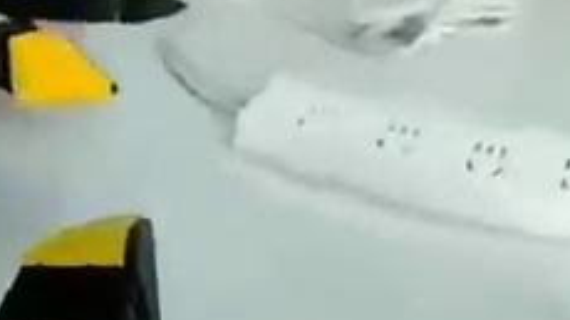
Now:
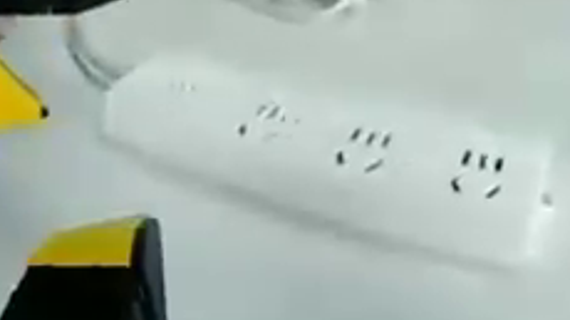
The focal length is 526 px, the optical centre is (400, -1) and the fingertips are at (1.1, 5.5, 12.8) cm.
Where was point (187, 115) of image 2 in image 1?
[316, 132]
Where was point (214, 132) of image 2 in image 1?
[349, 146]
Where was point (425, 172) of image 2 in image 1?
[535, 175]
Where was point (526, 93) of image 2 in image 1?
out of view
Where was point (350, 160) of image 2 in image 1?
[477, 166]
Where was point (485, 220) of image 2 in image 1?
out of view
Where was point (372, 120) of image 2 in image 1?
[486, 136]
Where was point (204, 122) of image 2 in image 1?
[333, 138]
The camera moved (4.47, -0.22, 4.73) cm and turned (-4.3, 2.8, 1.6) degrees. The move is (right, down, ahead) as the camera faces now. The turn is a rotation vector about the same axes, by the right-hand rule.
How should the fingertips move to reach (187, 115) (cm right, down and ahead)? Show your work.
In image 1: (316, 132)
Lens distortion: too large to triangulate
Estimated depth ≈ 22.3 cm
Right of the camera ≈ -9.8 cm
Down from the camera ≈ 5.3 cm
Offset = (right, down, depth) - fingertips = (-9.8, 5.3, 22.3) - (1.1, 5.5, 12.8) = (-10.9, -0.2, 9.5) cm
Between the fingers? no
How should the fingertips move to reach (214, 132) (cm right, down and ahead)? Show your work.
In image 1: (349, 146)
Lens distortion: too large to triangulate
Estimated depth ≈ 21.2 cm
Right of the camera ≈ -8.0 cm
Down from the camera ≈ 5.8 cm
Offset = (right, down, depth) - fingertips = (-8.0, 5.8, 21.2) - (1.1, 5.5, 12.8) = (-9.1, 0.3, 8.4) cm
Between the fingers? no
